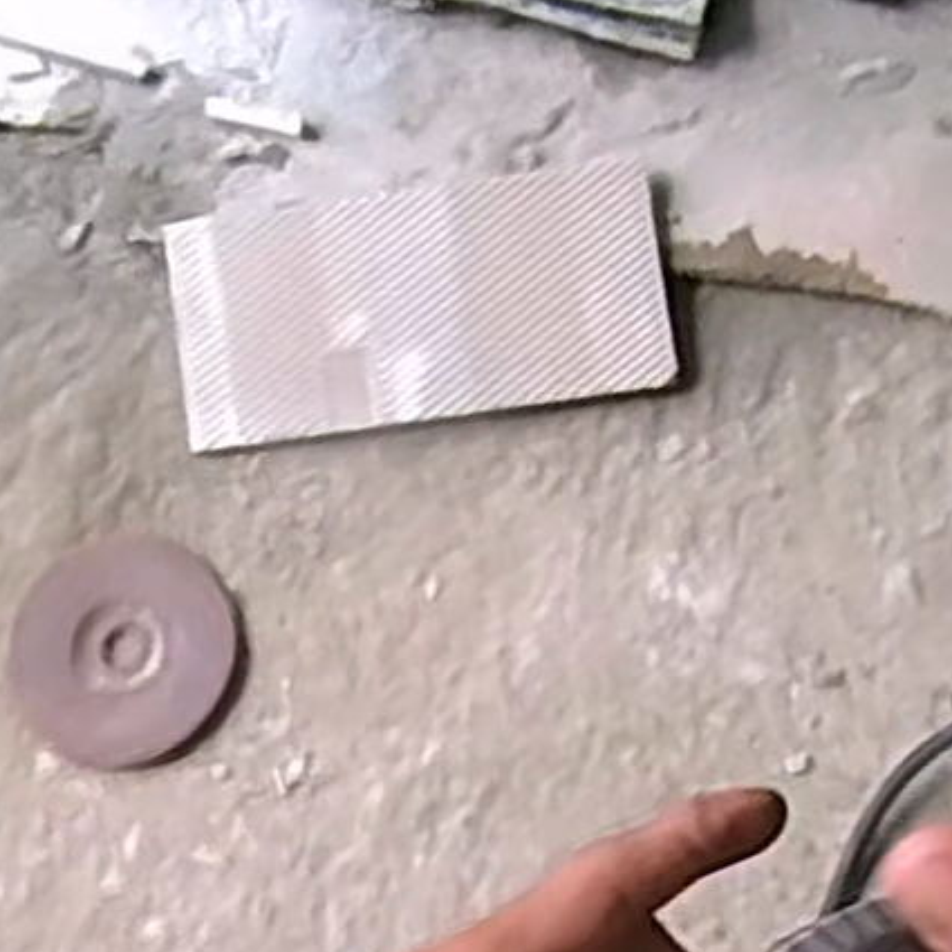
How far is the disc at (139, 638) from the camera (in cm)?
73.9
